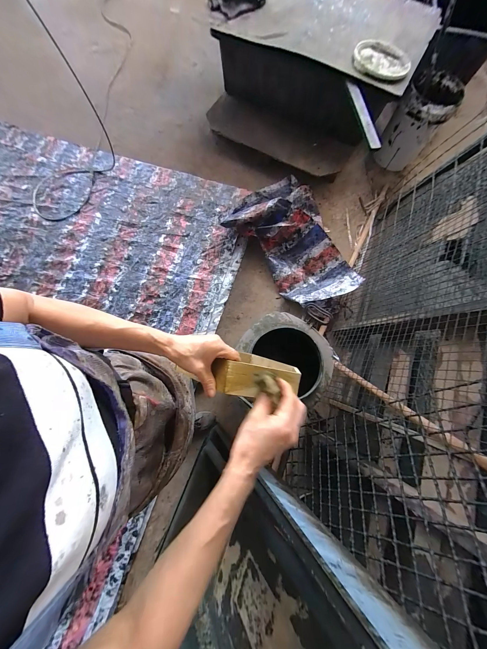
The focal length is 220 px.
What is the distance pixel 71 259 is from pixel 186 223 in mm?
690

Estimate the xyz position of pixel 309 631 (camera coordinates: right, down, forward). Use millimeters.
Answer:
(160, 744, 545)

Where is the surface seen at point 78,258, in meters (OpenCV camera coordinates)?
(-0.949, -0.376, 1.291)

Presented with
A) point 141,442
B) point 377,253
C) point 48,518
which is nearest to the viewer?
point 48,518

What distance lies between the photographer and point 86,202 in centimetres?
138.4

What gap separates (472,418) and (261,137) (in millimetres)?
1639

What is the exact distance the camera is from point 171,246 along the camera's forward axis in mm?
1343

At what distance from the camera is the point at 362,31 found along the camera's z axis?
1097 mm

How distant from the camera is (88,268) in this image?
50.37 inches

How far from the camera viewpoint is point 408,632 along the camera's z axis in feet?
1.27

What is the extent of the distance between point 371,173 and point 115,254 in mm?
1633

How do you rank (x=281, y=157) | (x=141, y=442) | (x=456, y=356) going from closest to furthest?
(x=141, y=442) → (x=456, y=356) → (x=281, y=157)

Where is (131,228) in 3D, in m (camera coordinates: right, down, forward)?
(-0.676, -0.580, 1.356)

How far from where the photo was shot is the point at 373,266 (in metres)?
1.15

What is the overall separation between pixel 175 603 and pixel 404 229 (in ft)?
4.73

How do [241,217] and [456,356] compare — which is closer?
[456,356]

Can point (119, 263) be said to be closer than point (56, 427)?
No

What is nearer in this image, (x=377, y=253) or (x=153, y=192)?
(x=377, y=253)

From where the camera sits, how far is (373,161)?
1415 millimetres

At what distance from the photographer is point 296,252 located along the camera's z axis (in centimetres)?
127.5

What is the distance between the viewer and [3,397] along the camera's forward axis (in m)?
0.15

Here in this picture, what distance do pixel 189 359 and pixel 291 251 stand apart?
1.12 metres

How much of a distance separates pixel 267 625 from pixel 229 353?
853 millimetres
